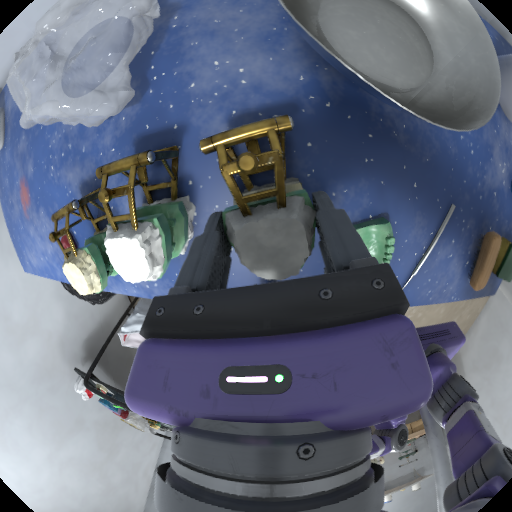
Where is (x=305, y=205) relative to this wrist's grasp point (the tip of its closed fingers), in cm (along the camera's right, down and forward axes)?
(2.1, -0.3, -2.4)

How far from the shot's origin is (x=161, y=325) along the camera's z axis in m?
0.07

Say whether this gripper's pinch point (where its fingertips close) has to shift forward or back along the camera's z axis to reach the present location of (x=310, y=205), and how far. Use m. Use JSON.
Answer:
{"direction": "back", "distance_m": 0.022}

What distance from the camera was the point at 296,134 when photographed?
157mm

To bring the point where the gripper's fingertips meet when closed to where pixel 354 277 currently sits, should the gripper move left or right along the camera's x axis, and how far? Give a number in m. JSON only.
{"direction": "right", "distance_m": 0.022}

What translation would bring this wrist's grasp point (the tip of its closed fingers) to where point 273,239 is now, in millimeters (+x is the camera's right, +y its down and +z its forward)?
(0, 19, -27)

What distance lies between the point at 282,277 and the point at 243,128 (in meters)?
0.10

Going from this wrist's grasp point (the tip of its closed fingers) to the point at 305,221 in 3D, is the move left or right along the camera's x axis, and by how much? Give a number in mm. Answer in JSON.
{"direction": "right", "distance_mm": 19}

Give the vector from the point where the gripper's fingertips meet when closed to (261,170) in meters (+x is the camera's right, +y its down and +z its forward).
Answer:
(-0.006, -0.048, 0.023)

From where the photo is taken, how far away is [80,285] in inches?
6.69

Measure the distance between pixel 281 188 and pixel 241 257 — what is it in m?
0.05

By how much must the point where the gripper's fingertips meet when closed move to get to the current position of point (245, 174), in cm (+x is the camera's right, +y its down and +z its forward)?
(-2.0, -4.5, 2.6)

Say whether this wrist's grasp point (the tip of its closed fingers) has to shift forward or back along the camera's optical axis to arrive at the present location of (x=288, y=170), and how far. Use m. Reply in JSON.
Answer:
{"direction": "forward", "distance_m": 0.024}

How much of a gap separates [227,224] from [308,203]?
5.5 centimetres

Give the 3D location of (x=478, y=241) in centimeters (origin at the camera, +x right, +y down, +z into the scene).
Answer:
(33.5, -2.2, 17.4)

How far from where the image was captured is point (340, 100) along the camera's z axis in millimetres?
135

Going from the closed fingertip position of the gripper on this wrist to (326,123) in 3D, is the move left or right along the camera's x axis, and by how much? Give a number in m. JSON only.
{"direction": "right", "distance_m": 0.052}

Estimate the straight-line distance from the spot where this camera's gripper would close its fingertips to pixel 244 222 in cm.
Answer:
3.4

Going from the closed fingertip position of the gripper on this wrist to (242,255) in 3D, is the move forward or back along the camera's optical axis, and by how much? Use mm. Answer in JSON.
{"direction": "back", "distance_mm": 19}

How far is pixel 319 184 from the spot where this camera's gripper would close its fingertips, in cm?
6.8
